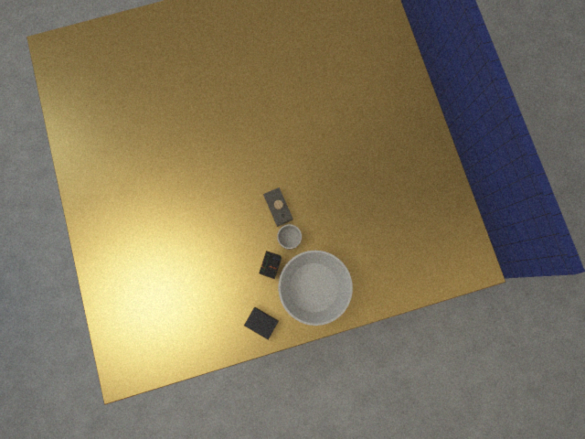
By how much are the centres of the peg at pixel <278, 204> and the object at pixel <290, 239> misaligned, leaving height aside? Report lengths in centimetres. 8
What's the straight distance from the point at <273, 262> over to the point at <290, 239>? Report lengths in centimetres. 10
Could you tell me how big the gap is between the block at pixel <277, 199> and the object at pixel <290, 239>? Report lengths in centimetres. 1
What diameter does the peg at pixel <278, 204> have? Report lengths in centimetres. 2
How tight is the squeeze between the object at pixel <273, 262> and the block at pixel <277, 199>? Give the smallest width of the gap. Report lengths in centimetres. 6
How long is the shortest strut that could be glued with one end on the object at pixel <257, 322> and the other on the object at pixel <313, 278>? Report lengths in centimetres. 4
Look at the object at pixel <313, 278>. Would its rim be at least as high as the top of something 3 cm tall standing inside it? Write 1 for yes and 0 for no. 1
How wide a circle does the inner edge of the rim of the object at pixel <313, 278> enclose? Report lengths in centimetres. 14
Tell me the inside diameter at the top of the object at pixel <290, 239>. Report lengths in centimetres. 5
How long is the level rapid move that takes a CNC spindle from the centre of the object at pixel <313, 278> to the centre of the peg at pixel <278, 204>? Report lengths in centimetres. 19
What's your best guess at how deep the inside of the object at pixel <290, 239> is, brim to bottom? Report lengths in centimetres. 3
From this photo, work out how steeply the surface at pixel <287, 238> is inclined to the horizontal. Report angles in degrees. 0
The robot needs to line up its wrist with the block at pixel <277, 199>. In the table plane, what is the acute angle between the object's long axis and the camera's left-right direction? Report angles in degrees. 67
